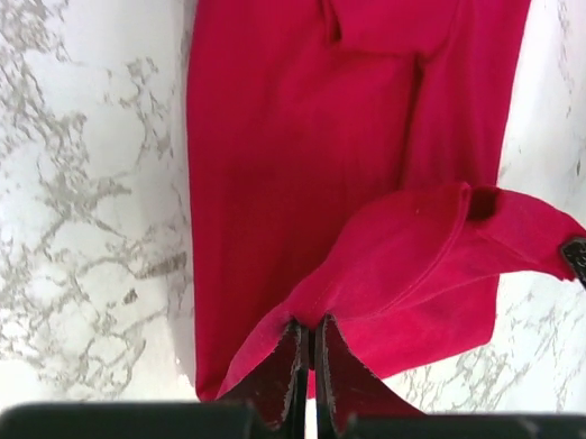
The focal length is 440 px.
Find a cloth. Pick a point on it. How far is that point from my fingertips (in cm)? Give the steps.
Where the fingertips would meet: pixel (312, 323), depth ≈ 14.9 cm
Cloth: pixel (347, 115), depth ≈ 23.7 cm
Ahead = object depth - fingertip depth = 23.7 - 14.9 = 8.8 cm
Right of the fingertips ≈ 1.8 cm
Down from the fingertips ≈ -10.1 cm
Total distance = √(ahead² + right² + down²) = √(8.8² + 1.8² + (-10.1)²) = 13.5 cm
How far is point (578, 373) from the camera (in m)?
0.503
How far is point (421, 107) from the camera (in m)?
0.254
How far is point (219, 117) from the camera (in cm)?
20.7
